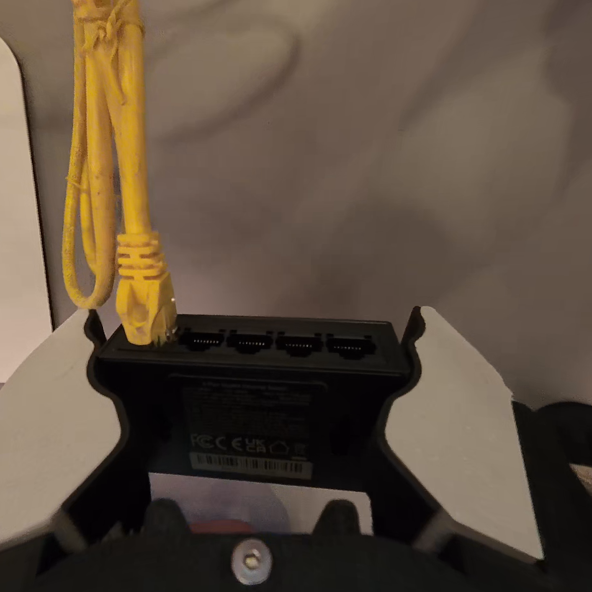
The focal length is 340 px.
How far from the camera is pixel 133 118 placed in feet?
0.264

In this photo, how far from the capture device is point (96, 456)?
60 millimetres

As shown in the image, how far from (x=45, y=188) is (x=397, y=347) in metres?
0.242

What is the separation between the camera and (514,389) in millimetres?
282

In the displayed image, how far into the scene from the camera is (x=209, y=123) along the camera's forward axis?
22.6 centimetres

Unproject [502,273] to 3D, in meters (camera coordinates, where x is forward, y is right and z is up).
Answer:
(0.269, 0.146, 0.013)

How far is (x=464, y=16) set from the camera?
0.800 feet

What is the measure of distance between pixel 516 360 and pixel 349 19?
26.3 cm

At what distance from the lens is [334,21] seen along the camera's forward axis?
231 millimetres

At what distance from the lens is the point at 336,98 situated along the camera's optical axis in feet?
0.777

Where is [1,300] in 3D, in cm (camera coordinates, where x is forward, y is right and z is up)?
(21.0, -20.5, -0.4)

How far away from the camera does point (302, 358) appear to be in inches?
3.55

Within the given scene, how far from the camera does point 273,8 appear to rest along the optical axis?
0.225 metres

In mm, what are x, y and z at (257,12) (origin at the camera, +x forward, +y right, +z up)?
(223, -27, 171)

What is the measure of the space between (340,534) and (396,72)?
0.266m

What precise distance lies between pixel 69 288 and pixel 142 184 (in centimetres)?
7.7

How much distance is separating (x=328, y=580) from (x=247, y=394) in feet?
0.165

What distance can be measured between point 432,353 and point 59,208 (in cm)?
24.1
